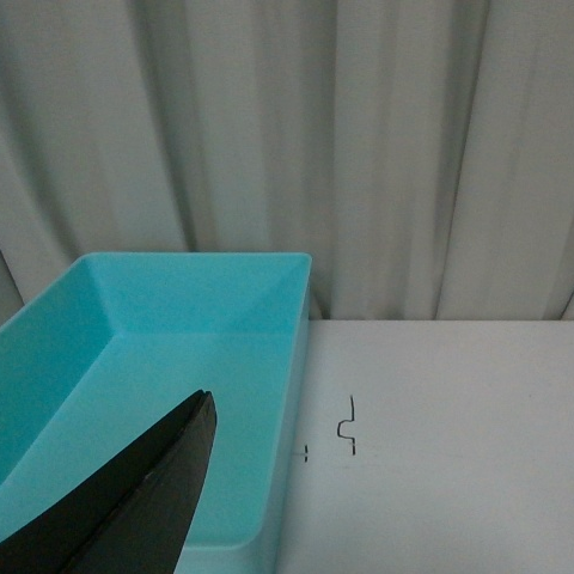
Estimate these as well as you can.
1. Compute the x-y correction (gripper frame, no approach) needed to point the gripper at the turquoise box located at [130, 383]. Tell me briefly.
Shift 23.4 cm to the left and 24.4 cm down.
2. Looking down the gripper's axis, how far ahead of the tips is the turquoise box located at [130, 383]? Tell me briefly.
Close to 28.8 cm.
